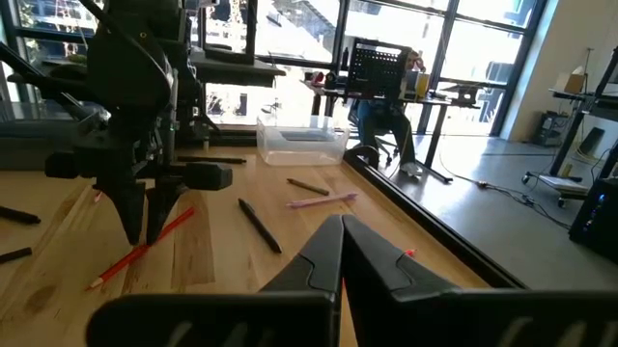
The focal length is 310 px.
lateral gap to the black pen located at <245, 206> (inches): left: 4.6
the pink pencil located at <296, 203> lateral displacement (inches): left: 1.6
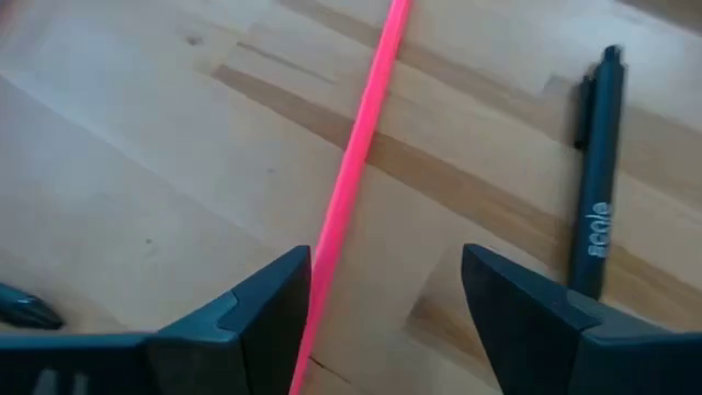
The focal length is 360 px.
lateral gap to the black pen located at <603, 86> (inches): right: 3.3
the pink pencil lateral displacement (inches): left: 0.6
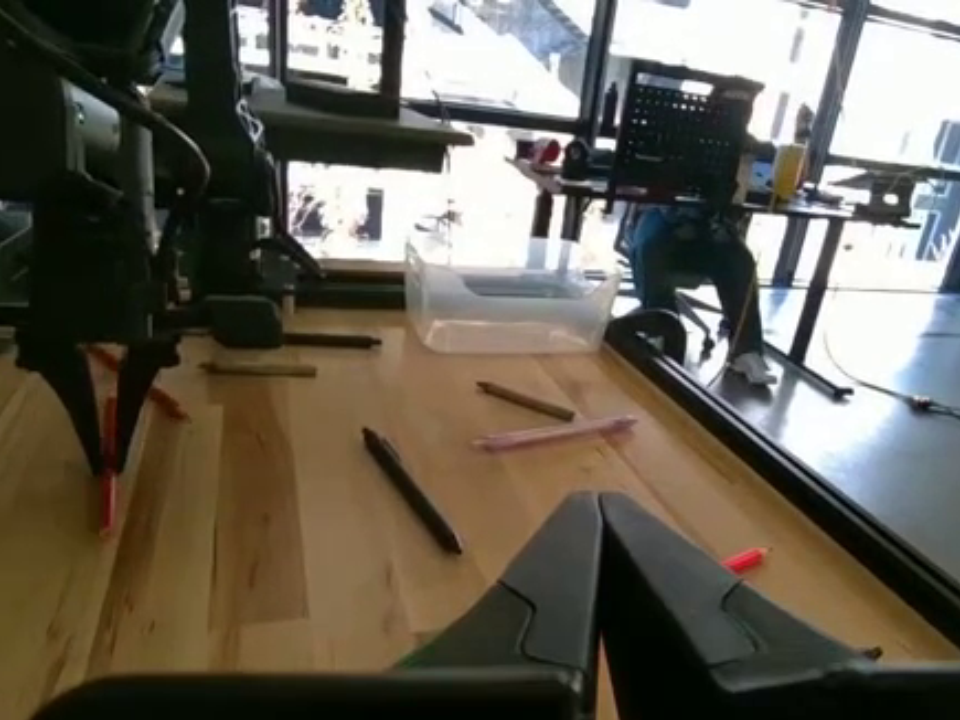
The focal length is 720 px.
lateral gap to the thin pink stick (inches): left: 1.6
